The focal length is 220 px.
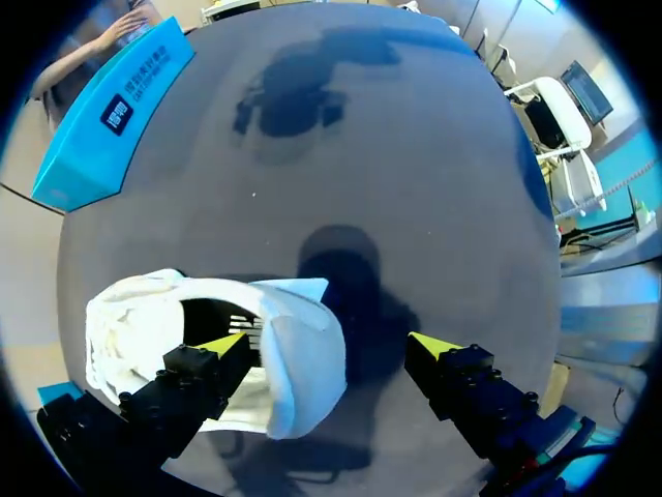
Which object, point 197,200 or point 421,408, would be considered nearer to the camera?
point 421,408

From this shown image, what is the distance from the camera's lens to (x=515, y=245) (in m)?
0.183

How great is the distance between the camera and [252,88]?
0.223 metres

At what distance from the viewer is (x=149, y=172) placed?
20.5 cm

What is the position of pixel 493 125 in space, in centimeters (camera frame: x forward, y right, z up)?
(21.1, 24.2, 18.8)

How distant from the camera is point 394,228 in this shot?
18.8 cm

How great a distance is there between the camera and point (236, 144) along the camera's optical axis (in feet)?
0.675

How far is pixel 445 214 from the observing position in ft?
0.621

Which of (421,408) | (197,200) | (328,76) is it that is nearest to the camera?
(421,408)

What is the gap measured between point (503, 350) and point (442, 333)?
93 mm

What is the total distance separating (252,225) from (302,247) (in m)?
0.051

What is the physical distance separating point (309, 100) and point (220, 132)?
11.3 cm

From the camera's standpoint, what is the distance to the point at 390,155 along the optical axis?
20.0 cm

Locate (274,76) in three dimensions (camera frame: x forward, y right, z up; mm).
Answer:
(227, -77, 251)

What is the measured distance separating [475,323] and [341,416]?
0.155 meters

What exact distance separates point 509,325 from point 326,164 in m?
0.260

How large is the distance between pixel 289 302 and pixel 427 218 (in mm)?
154

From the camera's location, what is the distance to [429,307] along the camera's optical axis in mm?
176

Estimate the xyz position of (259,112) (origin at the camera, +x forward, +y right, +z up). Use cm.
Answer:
(21.4, -8.4, 16.9)

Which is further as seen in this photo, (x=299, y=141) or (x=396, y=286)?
(x=299, y=141)

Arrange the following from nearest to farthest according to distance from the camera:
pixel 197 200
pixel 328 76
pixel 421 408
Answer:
1. pixel 421 408
2. pixel 197 200
3. pixel 328 76

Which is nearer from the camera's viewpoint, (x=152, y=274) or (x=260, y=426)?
(x=260, y=426)

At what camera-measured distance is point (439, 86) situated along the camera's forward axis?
0.731 feet
